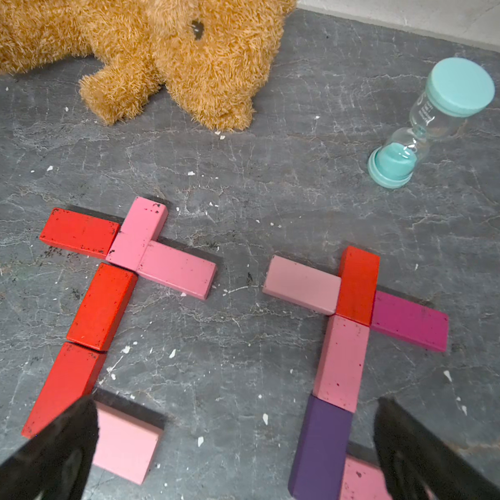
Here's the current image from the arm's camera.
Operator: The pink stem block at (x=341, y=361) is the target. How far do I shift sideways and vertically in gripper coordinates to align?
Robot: The sideways and vertical offset from the gripper's axis to the pink stem block at (x=341, y=361) is 76 millimetres right and 78 millimetres down.
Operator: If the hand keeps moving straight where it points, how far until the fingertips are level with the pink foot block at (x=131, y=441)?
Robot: Approx. 54 millimetres.
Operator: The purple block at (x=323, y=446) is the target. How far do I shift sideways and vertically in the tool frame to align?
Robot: To line the gripper up with the purple block at (x=323, y=446) in its own frame, it should move 57 millimetres right and 114 millimetres down.
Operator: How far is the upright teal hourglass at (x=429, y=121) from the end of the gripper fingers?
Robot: My estimate: 238 millimetres.
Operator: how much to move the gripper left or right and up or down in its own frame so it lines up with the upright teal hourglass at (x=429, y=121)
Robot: The in-plane displacement from the gripper axis to the upright teal hourglass at (x=429, y=121) amounts to 145 millimetres right and 74 millimetres up.
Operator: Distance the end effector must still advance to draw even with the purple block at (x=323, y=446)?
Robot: Around 56 millimetres to go.
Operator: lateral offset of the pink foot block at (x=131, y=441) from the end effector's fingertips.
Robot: 75 millimetres left to line up with the pink foot block at (x=131, y=441).
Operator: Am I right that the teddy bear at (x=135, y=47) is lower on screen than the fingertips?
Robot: No.
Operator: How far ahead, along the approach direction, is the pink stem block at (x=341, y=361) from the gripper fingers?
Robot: 94 millimetres more.
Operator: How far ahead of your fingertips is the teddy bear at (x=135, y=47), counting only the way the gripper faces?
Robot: It's 255 millimetres.
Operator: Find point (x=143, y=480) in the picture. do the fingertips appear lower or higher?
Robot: The fingertips are higher in the picture.
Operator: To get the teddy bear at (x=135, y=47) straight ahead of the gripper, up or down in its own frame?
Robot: In the gripper's own frame, the vertical direction toward the teddy bear at (x=135, y=47) is up.
